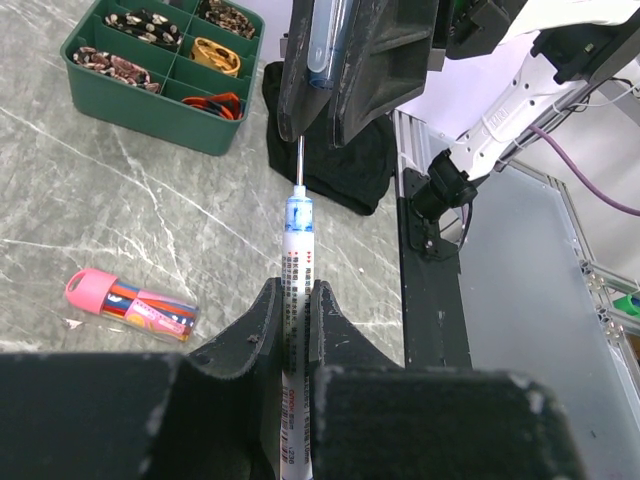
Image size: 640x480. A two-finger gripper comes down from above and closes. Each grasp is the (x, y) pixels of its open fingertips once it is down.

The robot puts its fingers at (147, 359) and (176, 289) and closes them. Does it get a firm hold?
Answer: Yes

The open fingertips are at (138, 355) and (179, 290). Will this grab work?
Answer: Yes

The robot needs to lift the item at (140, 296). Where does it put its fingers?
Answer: [[119, 334], [144, 286]]

